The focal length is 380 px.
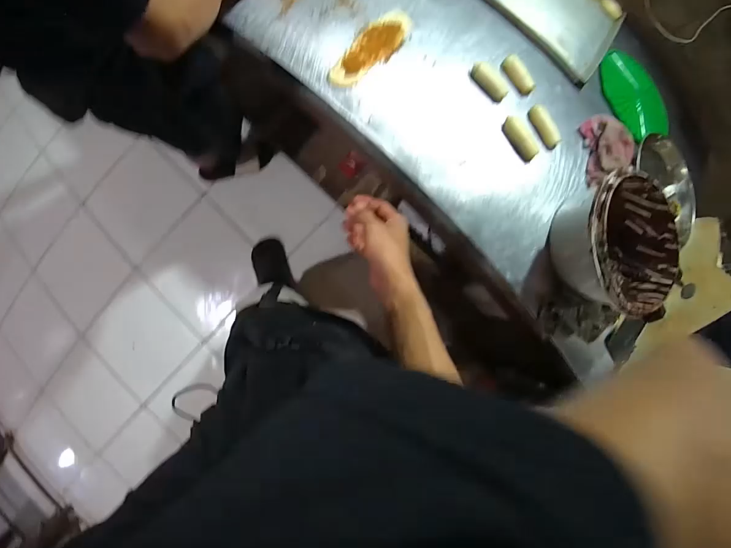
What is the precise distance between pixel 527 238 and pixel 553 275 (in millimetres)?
80

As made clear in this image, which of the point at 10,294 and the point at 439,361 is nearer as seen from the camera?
the point at 439,361

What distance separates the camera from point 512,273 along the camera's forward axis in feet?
2.052

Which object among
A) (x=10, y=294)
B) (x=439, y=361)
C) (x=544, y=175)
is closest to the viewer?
(x=439, y=361)

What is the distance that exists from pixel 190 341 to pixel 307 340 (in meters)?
1.033

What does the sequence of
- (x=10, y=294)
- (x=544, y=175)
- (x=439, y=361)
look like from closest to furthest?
1. (x=439, y=361)
2. (x=544, y=175)
3. (x=10, y=294)

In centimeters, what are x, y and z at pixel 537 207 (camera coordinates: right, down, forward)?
(31.9, -11.9, 63.4)

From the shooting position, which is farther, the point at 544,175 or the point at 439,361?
the point at 544,175

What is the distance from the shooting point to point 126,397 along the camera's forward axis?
1211 millimetres

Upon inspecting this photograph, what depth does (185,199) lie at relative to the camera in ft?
4.289

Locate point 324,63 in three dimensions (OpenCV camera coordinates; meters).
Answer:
(-0.056, -0.360, 0.572)

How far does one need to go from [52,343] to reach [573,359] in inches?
73.62

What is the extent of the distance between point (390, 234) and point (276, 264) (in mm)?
962

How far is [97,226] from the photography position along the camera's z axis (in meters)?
1.250

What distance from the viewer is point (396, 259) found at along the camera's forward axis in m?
0.448

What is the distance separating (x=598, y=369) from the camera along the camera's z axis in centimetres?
67.4

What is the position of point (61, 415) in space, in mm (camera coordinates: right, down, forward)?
(-1318, 643, 1184)

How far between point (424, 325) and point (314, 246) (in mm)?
956

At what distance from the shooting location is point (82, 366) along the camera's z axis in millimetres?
1212

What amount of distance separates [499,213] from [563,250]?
0.141 m

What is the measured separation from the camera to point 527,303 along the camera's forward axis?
2.060 ft

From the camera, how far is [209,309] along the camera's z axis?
4.331 ft
